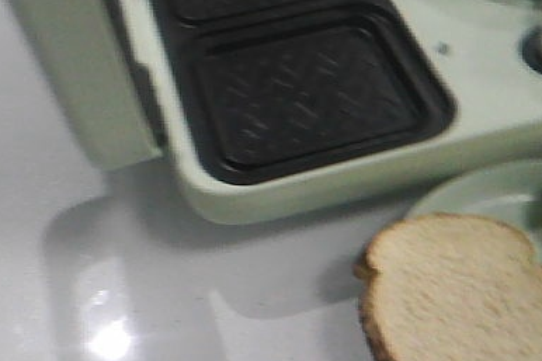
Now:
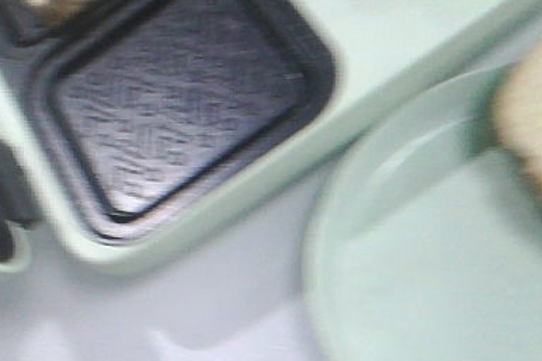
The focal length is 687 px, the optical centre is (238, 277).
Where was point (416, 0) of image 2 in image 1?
[528, 82]
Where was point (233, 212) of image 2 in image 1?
[326, 201]
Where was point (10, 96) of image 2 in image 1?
[158, 53]
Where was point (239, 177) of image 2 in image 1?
[351, 162]
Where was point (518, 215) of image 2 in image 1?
out of view
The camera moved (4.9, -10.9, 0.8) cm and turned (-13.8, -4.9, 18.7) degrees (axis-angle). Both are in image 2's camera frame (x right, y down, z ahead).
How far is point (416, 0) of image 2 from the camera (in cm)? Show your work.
Same point in image 1: (528, 82)
Lens distortion: small
Corrected for the turn = (528, 82) rotated by (13.8, 4.9, -18.7) degrees = (520, -236)
Parallax in y = -236 - 0 = -236 px
Pixels from centre = -236 - 277 = -513 px
Depth = (focal length * move down - pixels from centre * move ahead) / parallax = (687 * (-10.9) - (-513) * 0.8) / (-236) = (-7488.3 - (-410.4)) / (-236) = -7077.9 / (-236) = 30.0 cm
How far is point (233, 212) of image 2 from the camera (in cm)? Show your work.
Same point in image 1: (326, 201)
Lens distortion: small
Corrected for the turn = (326, 201) rotated by (13.8, 4.9, -18.7) degrees = (334, -11)
Parallax in y = -11 - 212 = -223 px
Pixels from centre = -11 - 277 = -288 px
Depth = (focal length * move down - pixels from centre * move ahead) / parallax = (687 * (-10.9) - (-288) * 0.8) / (-223) = (-7488.3 - (-230.4)) / (-223) = -7257.9 / (-223) = 32.5 cm
